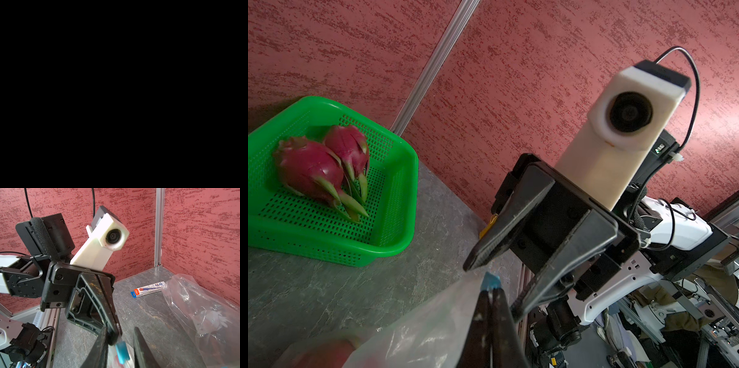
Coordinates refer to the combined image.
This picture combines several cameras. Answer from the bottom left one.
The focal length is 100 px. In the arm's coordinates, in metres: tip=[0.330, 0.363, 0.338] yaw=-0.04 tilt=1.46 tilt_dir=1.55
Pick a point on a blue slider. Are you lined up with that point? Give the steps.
Blue slider: at (122, 351)
Where the gripper would land if lowered vertically: (121, 333)
Offset right in the picture ≈ 0.000 m
Offset up in the picture ≈ -0.012 m
Picture right, in the arm's axes = (cos(yaw), sin(yaw)) = (cos(-0.04), sin(-0.04)) = (0.999, -0.040)
Picture up, in the arm's axes = (-sin(yaw), cos(yaw)) = (0.040, 0.999)
Move = offset right × picture right + offset up × picture up = 0.000 × (0.999, -0.040) + (-0.012) × (0.040, 0.999) = (0.000, -0.012) m
New position = tip + move = (0.330, 0.363) + (0.000, -0.012) = (0.330, 0.351) m
Distance to move = √(0.000² + (-0.012)²) = 0.012 m
Lined up (within 0.02 m)? 0.012 < 0.02, so yes
